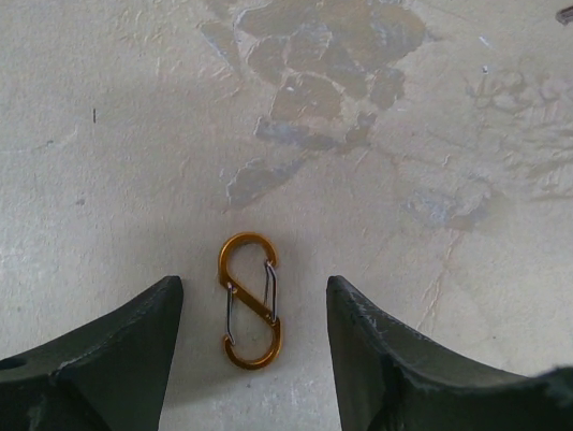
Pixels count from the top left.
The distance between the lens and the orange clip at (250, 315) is 160mm.
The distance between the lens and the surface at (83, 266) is 144mm.
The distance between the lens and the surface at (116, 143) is 147mm.
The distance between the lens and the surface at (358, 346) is 94mm.
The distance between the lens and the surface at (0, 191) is 137mm.
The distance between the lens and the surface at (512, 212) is 196mm.
